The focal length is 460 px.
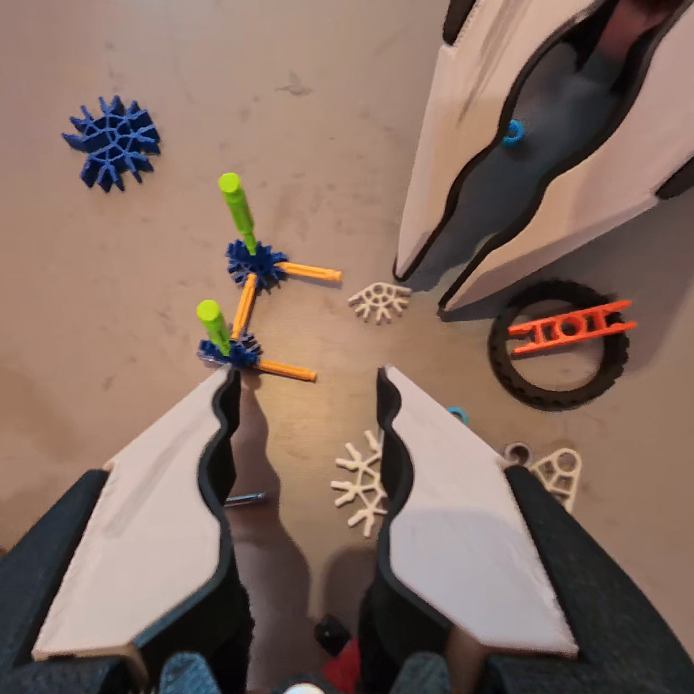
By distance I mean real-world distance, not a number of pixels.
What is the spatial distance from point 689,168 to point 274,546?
155mm

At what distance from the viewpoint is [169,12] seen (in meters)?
0.21

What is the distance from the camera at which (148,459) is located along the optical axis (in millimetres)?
89

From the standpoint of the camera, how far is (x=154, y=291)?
0.17 meters

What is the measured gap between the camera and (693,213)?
0.19 meters

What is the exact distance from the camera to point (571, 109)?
201 mm

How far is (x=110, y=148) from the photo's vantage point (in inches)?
7.34

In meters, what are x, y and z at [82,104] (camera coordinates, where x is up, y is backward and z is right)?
(0.097, -0.199, -0.110)

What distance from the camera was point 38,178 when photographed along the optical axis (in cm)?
18.9

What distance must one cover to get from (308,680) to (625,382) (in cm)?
14.8

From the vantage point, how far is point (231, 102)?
0.20 meters

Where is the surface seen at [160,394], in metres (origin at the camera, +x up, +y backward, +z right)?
(-0.019, -0.163, -0.069)

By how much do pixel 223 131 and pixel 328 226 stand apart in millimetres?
59

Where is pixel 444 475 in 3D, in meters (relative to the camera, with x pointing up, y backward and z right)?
(-0.026, -0.089, 0.019)

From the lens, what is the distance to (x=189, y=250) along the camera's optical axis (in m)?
0.18

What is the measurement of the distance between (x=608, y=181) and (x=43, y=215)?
0.640ft
